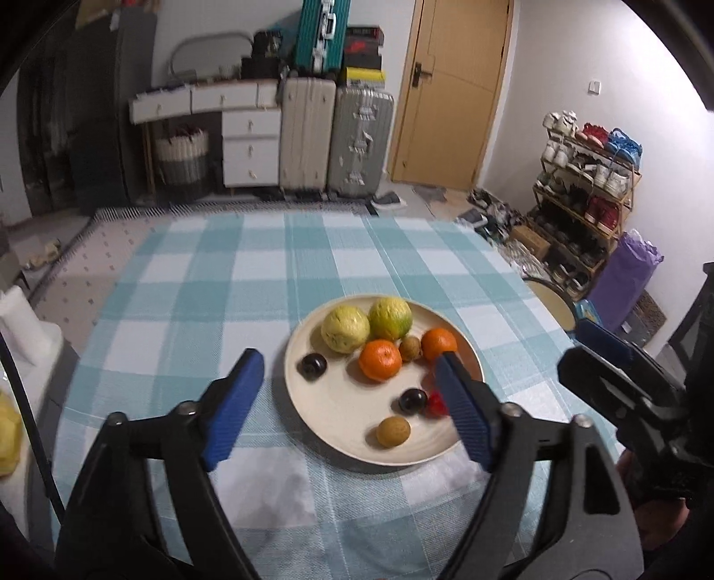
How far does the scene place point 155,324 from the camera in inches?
11.00

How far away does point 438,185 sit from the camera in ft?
8.07

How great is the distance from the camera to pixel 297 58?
53.94 inches

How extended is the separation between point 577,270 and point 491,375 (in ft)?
5.25

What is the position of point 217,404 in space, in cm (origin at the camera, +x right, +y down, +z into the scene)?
(-4.3, 4.0, 7.4)

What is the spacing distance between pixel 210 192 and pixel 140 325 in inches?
69.53

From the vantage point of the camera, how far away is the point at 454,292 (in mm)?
420

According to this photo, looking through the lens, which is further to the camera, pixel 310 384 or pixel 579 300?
pixel 579 300

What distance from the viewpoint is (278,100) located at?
1391mm

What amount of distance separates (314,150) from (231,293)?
155.7 centimetres

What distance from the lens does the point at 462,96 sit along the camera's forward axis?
1895mm

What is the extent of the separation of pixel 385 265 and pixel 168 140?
1743mm

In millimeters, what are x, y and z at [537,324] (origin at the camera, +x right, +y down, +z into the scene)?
(315, 75, 380)

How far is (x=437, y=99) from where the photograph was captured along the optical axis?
6.229 feet

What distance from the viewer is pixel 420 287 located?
16.42 inches

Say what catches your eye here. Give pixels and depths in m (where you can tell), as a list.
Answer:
- checked tablecloth [214, 286]: 0.354 m
- red tomatoes [440, 404]
- cream plate [339, 402]: 0.246 m

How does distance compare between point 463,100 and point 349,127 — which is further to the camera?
point 463,100

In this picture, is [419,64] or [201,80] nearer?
[201,80]
